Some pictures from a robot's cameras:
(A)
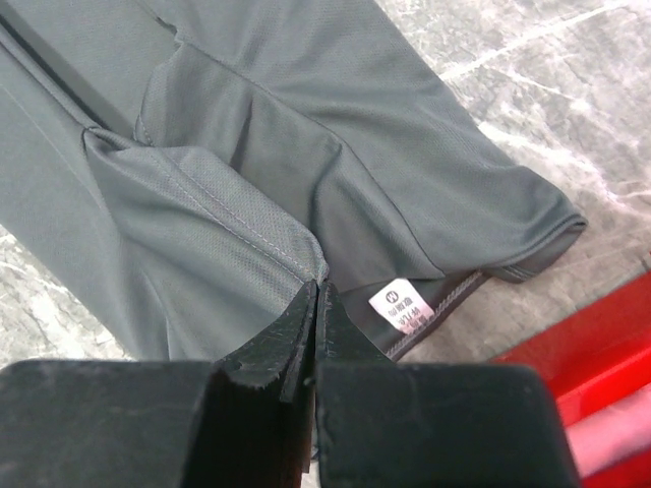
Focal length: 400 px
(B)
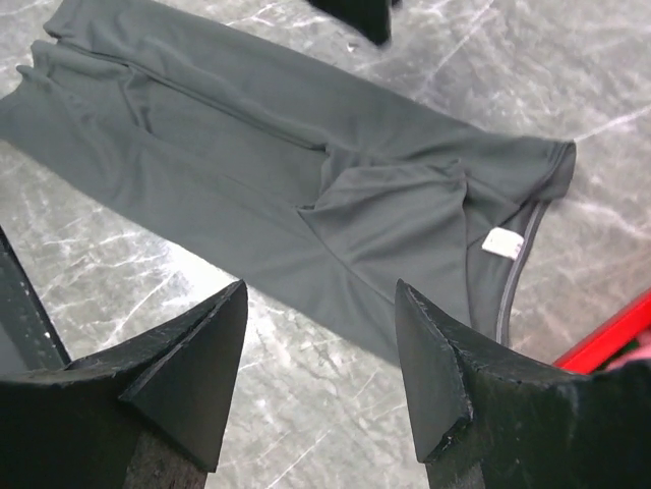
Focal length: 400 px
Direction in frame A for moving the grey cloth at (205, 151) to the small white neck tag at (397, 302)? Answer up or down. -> Down.
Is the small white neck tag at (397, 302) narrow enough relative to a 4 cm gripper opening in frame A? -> Yes.
